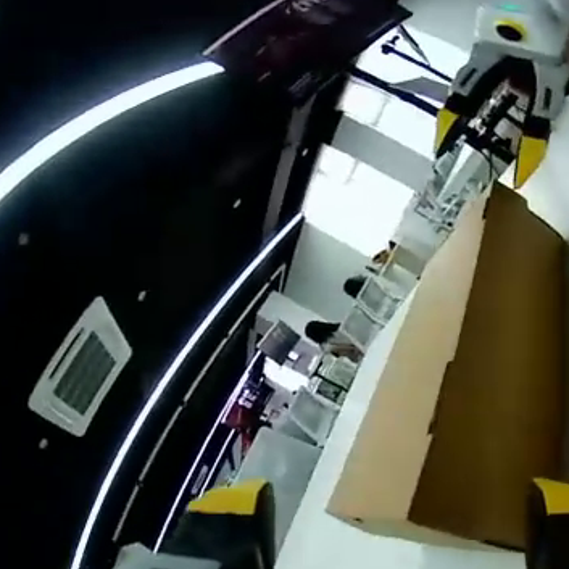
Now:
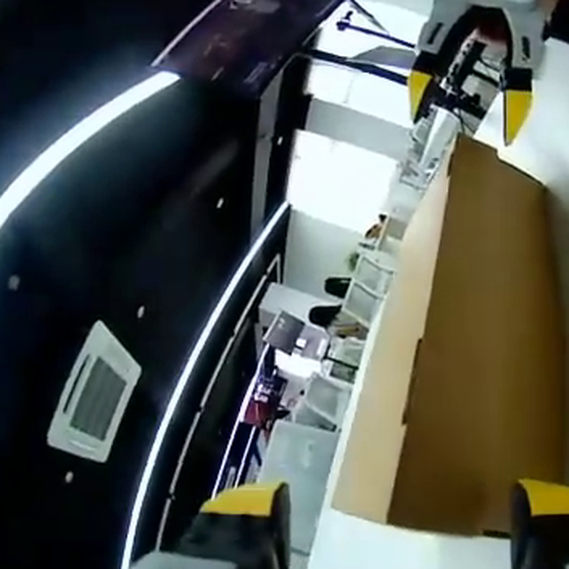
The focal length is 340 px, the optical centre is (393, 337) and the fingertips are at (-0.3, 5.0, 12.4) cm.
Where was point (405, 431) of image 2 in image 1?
[430, 440]
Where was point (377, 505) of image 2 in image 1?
[394, 506]
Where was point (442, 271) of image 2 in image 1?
[472, 303]
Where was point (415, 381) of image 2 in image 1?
[442, 397]
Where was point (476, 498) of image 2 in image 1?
[481, 507]
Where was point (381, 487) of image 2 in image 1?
[399, 490]
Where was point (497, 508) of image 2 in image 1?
[497, 517]
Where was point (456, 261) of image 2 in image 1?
[478, 297]
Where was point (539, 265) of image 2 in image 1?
[550, 310]
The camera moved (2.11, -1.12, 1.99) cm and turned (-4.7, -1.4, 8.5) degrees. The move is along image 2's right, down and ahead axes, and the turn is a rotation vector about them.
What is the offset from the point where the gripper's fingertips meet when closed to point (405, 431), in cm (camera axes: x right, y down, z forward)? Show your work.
Match in image 1: (430, 440)
Lens distortion: small
Without the rotation = (430, 440) rotated by (4.7, 1.4, -8.5) degrees = (450, 404)
Disparity in x = 450 - 405 = 45 px
Pixels from centre = 450 - 393 = 57 px
Depth = (focal length * move right - pixels from centre * move ahead) / disparity = (340 * 2.11 - 57 * 1.99) / 45 = (717.4 - 113.43) / 45 = 603.97 / 45 = 13.4 cm
Right of the camera = (x - centre x) * depth / focal length = (405 - 393) * 13.4 / 340 = 0.5 cm
Down from the camera = (y - centre y) * depth / focal length = (431 - 337) * 13.4 / 340 = 3.7 cm
Offset = (right, down, depth) - fingertips = (0.5, 3.7, 13.4) - (-0.3, 5.0, 12.4) = (0.8, -1.3, 1.0) cm
Would closing now pinch that exact spot? maybe
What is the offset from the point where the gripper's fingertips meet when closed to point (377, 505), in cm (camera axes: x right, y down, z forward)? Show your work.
Match in image 1: (394, 506)
Lens distortion: noticeable, but triangulation still works here
Without the rotation = (394, 506) rotated by (4.7, 1.4, -8.5) degrees = (424, 470)
Disparity in x = 424 - 377 = 47 px
Pixels from centre = 424 - 393 = 31 px
Depth = (focal length * move right - pixels from centre * move ahead) / disparity = (340 * 2.11 - 31 * 1.99) / 47 = (717.4 - 61.69) / 47 = 655.71 / 47 = 14.0 cm
Right of the camera: about -0.7 cm
Down from the camera: about 7.6 cm
Offset = (right, down, depth) - fingertips = (-0.7, 7.6, 14.0) - (-0.3, 5.0, 12.4) = (-0.4, 2.6, 1.6) cm
Would closing now pinch that exact spot? no
